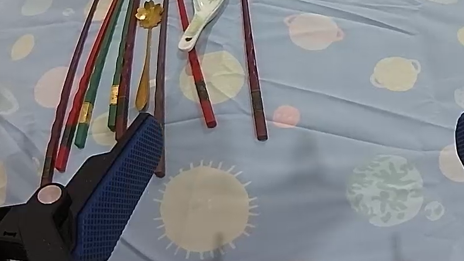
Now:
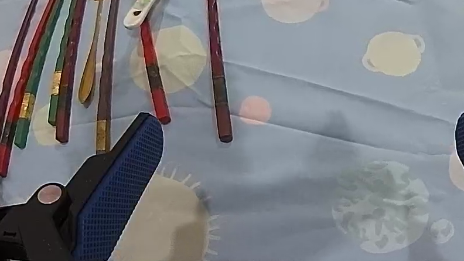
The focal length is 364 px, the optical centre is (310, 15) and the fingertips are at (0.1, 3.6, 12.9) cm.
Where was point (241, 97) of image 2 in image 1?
[274, 106]
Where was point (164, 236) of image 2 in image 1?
[211, 214]
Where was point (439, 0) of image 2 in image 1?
[434, 32]
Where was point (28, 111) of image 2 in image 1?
[87, 117]
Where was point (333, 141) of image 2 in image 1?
[348, 140]
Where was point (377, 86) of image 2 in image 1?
[382, 98]
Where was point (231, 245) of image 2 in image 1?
[267, 220]
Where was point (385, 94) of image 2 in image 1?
[389, 105]
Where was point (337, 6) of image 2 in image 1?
[351, 36]
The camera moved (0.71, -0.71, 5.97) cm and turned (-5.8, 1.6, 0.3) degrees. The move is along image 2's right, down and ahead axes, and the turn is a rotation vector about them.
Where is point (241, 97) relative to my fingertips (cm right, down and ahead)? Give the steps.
Same point in image 1: (274, 106)
Lens distortion: small
With the camera's turn undone = (274, 106) rotated by (5.8, -1.6, -0.3) degrees = (265, 68)
Disparity in y = 68 − 97 = -29 px
Pixels from centre = 68 − 15 = 53 px
Depth = (focal length × move down − pixels from centre × move ahead) ÷ disparity = (364 × (-0.71) − 53 × 5.97) ÷ (-29) = (-258.44 − 316.41) ÷ (-29) = -574.85 ÷ (-29) = 19.8 cm
Right of the camera ≈ -3.9 cm
Down from the camera ≈ 4.6 cm
From the fingertips = (right, down, depth) − fingertips = (-3.9, 4.6, 19.8) − (0.1, 3.6, 12.9) = (-4.0, 1.0, 6.9) cm
Between the fingers? no
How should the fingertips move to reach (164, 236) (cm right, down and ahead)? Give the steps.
Same point in image 1: (211, 214)
Lens distortion: too large to triangulate
Estimated depth ≈ 15.3 cm
Right of the camera ≈ -7.6 cm
Down from the camera ≈ 11.5 cm
From the fingertips = (right, down, depth) − fingertips = (-7.6, 11.5, 15.3) − (0.1, 3.6, 12.9) = (-7.7, 7.9, 2.4) cm
Between the fingers? no
